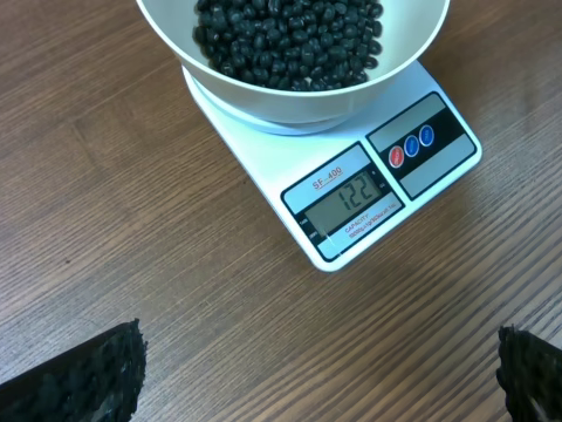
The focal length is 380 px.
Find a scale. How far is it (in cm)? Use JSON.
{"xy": [348, 171], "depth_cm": 25.7}
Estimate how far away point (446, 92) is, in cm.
30.7
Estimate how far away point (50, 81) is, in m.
0.272
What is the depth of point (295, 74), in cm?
23.6
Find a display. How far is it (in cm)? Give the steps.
Pixel: (358, 192)
Edge pixels: (314, 225), (372, 182)
Span in pixels = √((372 - 314)² + (225 - 182)²) = 72 px
Actual span ≈ 5.0 cm
Distance = focal length × actual span / span in pixels = 380 × 5.0 / 72 = 26.4 cm
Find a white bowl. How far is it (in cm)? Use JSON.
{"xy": [413, 18], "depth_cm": 22.9}
